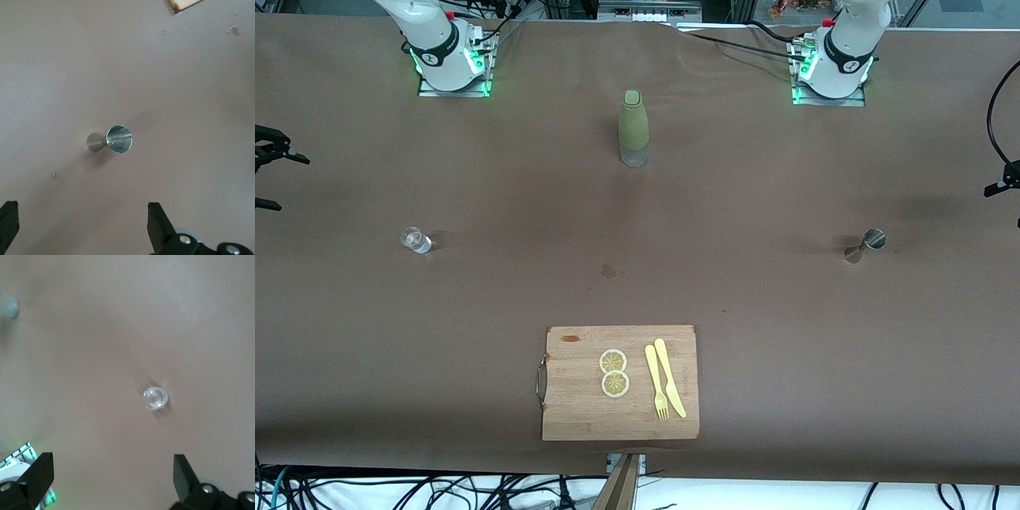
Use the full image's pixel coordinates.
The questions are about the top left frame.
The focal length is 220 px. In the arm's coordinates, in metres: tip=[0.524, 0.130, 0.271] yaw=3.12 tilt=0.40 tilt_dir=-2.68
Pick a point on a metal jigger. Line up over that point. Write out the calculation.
Metal jigger: at (110, 139)
Going straight down, the gripper lands at: (43, 168)
Gap right in the picture: about 0.109 m
Gap up in the picture: about 0.051 m
Picture right, in the arm's axes = (cos(yaw), sin(yaw)) = (cos(3.12), sin(3.12)) = (-1.000, 0.022)
Picture up, in the arm's axes = (-sin(yaw), cos(yaw)) = (-0.022, -1.000)
Move = gap right * picture right + gap up * picture up = 0.109 * (-1.000, 0.022) + 0.051 * (-0.022, -1.000) = (-0.110, -0.049) m
New position = tip + move = (0.524, 0.130) + (-0.110, -0.049) = (0.414, 0.081) m
Distance to move = sqrt((-0.110)^2 + (-0.049)^2) = 0.120 m
Lined up before the move (within 0.02 m)? 0.120 >= 0.02, so no
